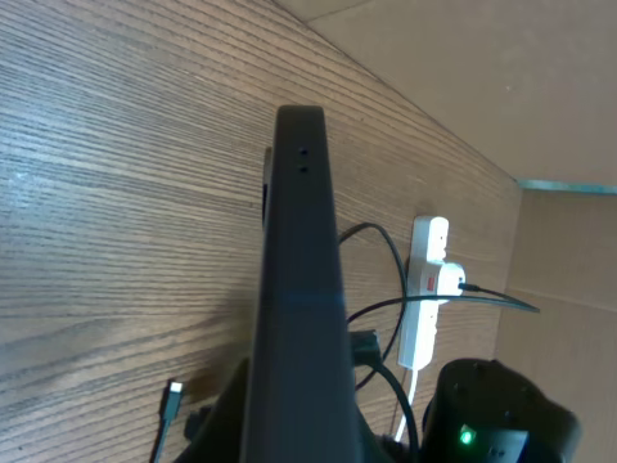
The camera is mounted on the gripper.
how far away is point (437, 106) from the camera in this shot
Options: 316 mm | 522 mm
522 mm
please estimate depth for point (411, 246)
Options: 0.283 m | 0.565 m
0.565 m
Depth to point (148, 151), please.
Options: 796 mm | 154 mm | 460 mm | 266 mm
266 mm
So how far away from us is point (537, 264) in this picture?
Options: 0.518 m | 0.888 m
0.888 m
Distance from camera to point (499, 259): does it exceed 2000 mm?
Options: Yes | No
No
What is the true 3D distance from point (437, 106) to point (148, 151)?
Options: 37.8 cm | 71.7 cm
37.8 cm
